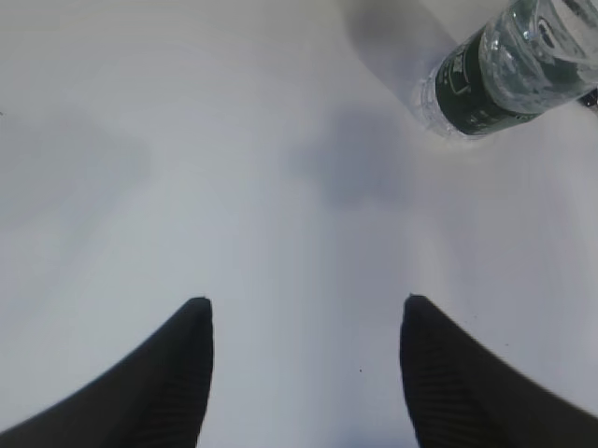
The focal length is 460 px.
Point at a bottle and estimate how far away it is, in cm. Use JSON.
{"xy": [530, 63], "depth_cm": 21.1}
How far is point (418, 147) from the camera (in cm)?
30.8
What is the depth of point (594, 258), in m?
0.318
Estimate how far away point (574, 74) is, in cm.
20.3
